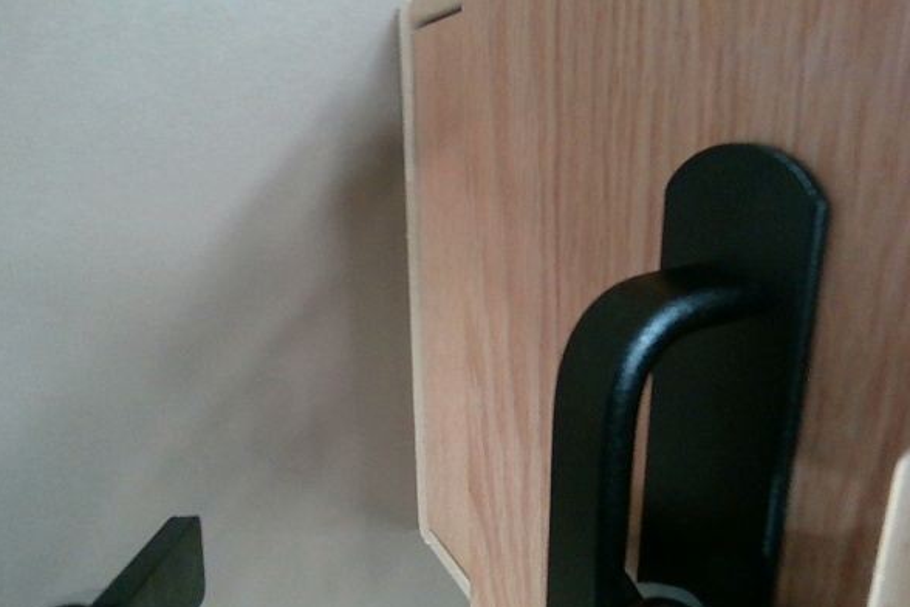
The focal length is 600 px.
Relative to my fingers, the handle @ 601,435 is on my right.
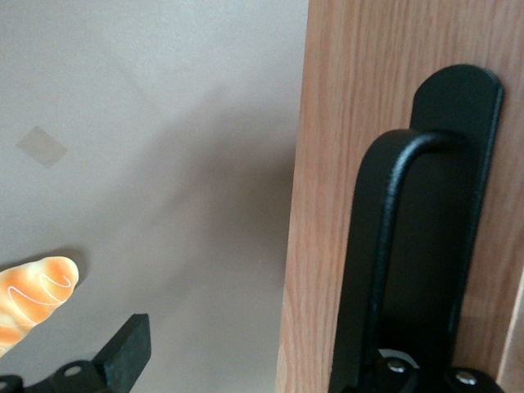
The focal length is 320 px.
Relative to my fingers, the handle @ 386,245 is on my right.
